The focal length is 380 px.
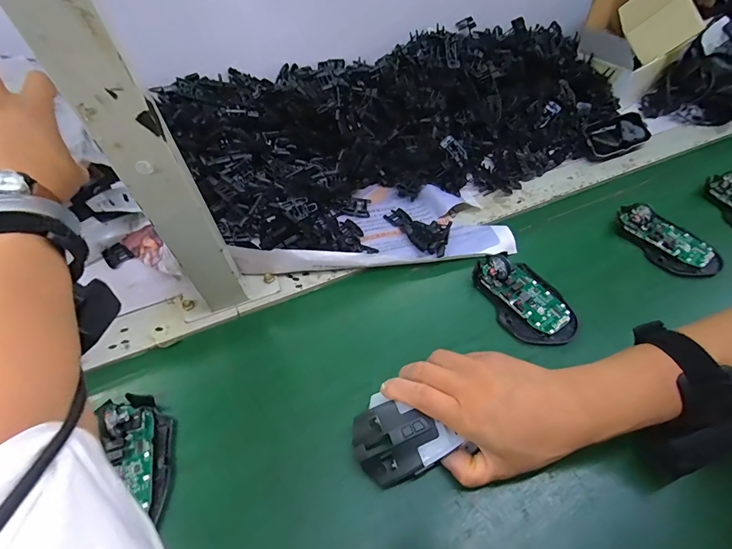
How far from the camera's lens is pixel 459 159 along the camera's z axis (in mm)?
499

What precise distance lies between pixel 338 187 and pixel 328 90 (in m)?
0.133

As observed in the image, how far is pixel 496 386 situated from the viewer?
0.264 metres

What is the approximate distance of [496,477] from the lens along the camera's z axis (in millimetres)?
265

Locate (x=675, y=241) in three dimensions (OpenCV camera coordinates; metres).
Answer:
(0.362, -0.039, 0.422)

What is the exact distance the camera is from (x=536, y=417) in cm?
25.2

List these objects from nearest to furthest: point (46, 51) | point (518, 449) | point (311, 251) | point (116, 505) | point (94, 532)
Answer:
point (94, 532)
point (116, 505)
point (46, 51)
point (518, 449)
point (311, 251)

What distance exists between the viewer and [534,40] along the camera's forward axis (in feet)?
1.831

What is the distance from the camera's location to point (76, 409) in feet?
0.637

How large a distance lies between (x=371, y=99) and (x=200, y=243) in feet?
1.066

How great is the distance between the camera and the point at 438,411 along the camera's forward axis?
0.266m

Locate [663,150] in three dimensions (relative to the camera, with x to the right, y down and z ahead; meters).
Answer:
(0.458, -0.191, 0.554)

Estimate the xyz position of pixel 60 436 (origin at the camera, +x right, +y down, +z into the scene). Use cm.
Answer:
(-13.6, 7.2, 17.6)

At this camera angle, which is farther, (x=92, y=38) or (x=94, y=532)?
(x=92, y=38)

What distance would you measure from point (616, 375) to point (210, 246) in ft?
1.078

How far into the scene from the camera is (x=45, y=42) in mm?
196

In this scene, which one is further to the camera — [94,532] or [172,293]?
[172,293]

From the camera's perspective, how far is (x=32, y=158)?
0.966ft

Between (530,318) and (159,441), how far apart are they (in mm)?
348

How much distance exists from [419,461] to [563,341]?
0.185 m

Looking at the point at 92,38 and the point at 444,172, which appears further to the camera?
the point at 444,172

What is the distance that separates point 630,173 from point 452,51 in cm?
30.9

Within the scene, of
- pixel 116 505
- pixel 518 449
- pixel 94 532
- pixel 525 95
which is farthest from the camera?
pixel 525 95
